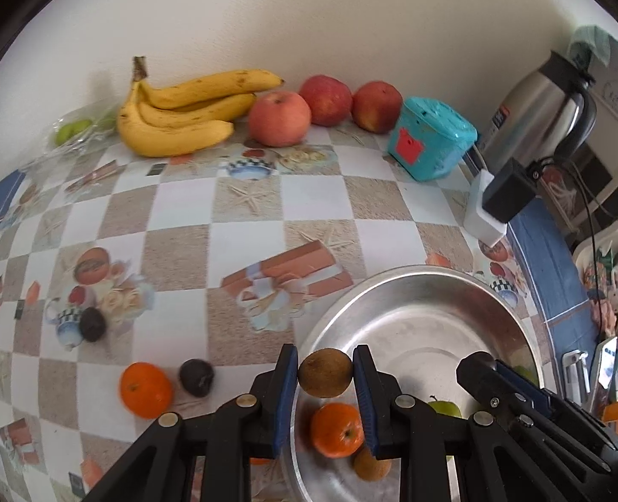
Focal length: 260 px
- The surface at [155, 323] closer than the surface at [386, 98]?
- yes
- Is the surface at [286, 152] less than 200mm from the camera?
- no
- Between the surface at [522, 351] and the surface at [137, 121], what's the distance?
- roughly 486mm
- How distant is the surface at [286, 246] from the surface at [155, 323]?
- roughly 126mm
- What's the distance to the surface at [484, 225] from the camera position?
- roughly 246mm
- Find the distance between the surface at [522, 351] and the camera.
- roughly 166mm
